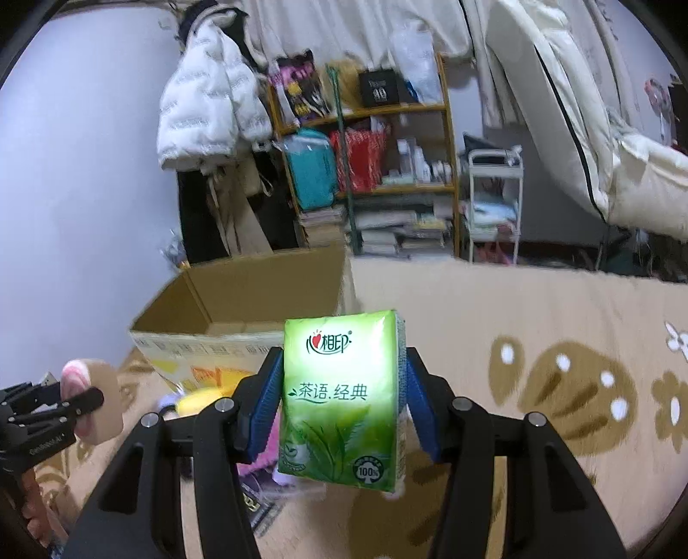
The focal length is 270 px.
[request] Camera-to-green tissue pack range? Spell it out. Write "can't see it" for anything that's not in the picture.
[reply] Nine centimetres
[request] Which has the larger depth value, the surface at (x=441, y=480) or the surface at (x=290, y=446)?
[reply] The surface at (x=441, y=480)
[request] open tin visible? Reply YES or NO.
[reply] NO
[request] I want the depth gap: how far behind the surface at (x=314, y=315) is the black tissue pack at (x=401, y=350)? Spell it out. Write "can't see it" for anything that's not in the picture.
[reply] can't see it
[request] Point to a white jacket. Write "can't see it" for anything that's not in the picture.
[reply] (x=206, y=98)
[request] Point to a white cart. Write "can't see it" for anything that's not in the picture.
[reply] (x=494, y=203)
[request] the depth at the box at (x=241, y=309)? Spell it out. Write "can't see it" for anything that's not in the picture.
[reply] Thirty-seven centimetres
